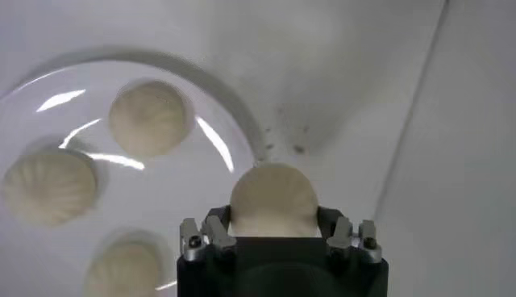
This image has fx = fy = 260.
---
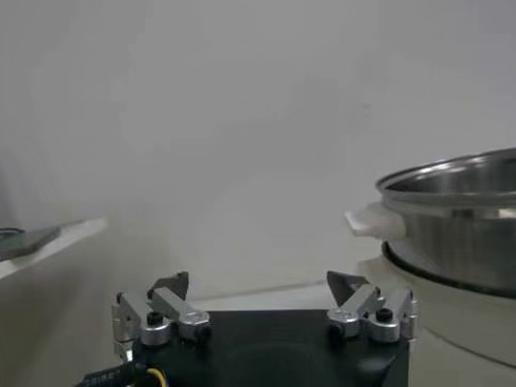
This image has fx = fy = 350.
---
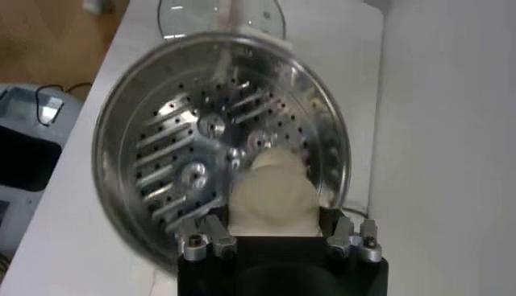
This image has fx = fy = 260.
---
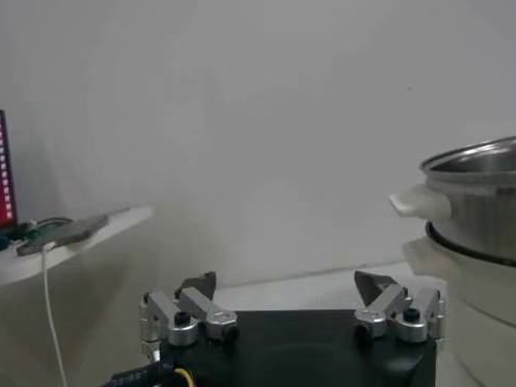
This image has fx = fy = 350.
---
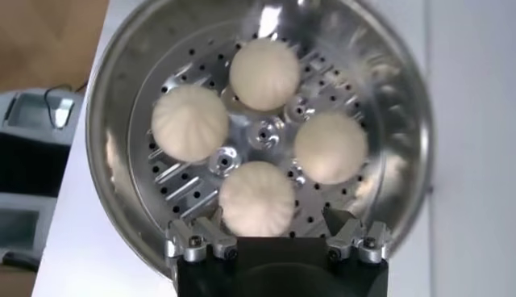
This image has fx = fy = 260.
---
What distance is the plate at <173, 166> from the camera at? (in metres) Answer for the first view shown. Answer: Around 0.36 metres.
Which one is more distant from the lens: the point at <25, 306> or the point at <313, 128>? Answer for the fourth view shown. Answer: The point at <25, 306>.
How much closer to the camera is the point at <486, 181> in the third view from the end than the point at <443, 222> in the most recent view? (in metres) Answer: 0.09 metres.
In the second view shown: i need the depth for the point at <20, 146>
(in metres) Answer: Around 0.72 metres.
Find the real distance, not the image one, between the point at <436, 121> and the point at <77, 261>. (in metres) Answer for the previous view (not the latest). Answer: Around 0.83 metres.
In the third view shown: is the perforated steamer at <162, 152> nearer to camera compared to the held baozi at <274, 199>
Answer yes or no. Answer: No.
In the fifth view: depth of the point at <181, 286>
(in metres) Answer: Around 0.13 metres.
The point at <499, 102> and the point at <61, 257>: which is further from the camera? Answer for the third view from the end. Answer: The point at <61, 257>.
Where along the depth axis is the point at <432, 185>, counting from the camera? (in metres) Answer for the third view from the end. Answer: Around 0.42 metres.
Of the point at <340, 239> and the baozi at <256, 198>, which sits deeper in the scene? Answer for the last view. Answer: The baozi at <256, 198>.
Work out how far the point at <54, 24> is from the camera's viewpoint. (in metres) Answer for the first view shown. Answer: Around 0.31 metres.
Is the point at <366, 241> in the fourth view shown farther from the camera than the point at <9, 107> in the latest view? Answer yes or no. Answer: No.
